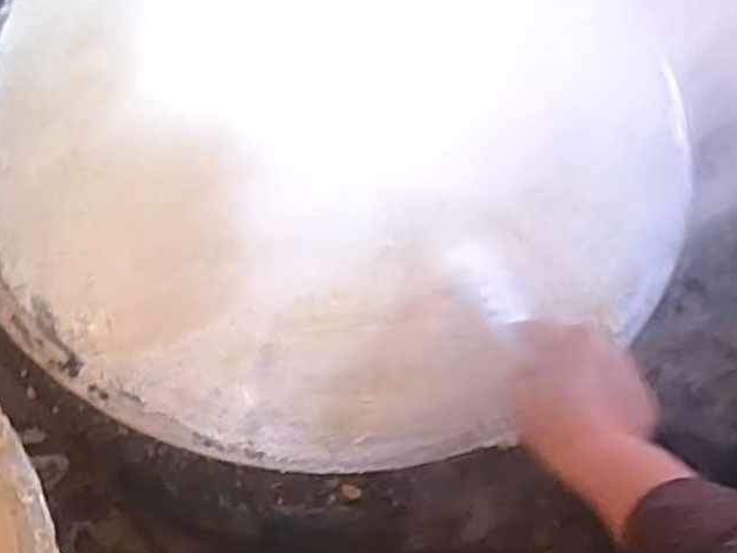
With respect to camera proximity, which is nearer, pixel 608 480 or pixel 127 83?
pixel 608 480

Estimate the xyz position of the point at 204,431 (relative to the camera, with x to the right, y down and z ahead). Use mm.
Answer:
(-121, 114, 604)

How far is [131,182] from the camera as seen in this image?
679 millimetres

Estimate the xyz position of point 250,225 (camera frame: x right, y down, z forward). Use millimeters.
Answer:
(-95, -39, 669)

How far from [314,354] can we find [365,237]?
0.102 meters

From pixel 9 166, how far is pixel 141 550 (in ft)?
2.440

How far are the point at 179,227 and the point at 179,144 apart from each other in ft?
0.248

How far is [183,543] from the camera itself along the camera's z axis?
1216 mm

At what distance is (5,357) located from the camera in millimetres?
626

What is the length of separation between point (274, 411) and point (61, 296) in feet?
0.615

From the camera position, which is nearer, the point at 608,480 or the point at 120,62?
the point at 608,480

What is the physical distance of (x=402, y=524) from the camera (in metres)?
1.355

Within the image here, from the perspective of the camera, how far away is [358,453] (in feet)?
2.044

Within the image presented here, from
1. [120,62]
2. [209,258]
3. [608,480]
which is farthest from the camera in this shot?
[120,62]

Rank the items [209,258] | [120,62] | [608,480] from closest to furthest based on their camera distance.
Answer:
[608,480] → [209,258] → [120,62]

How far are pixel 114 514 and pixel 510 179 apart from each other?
0.834 metres

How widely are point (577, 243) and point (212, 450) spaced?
1.098 ft

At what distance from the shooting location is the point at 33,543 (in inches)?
22.36

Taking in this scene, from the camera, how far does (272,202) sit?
678 mm

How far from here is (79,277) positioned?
63.8cm

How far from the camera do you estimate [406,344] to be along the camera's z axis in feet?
2.188

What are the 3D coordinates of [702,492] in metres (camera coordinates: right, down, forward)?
(0.157, 0.106, 0.436)
